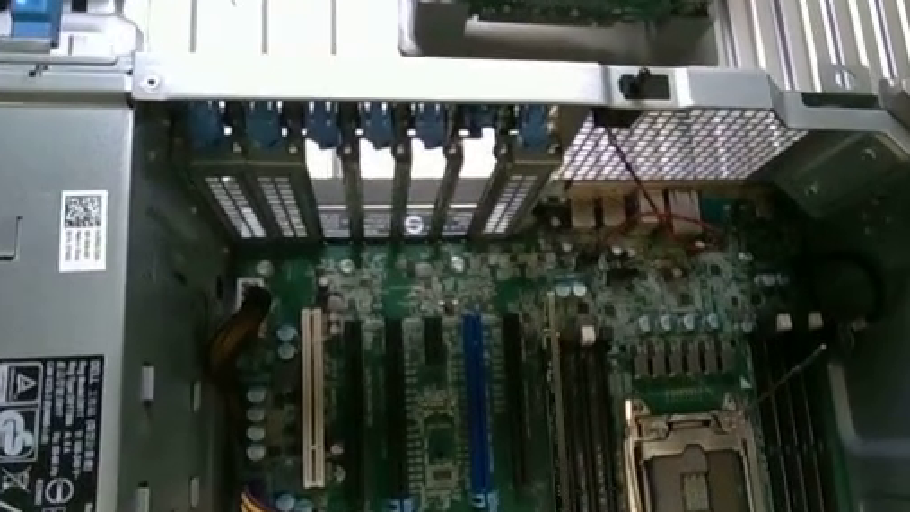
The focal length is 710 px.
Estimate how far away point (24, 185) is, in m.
0.211
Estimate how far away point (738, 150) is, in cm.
34.4
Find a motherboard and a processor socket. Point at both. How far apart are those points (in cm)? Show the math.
Motherboard: pixel (453, 399), depth ≈ 36.7 cm
Processor socket: pixel (697, 498), depth ≈ 37.8 cm
Offset in the image plane ≈ 14.1 cm
Depth offset = 37.8 - 36.7 = 1.1 cm
Total distance = sqrt(offset in the image plane^2 + depth offset^2) = sqrt(14.1^2 + 1.1^2) = 14.1 cm
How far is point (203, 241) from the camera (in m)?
0.310
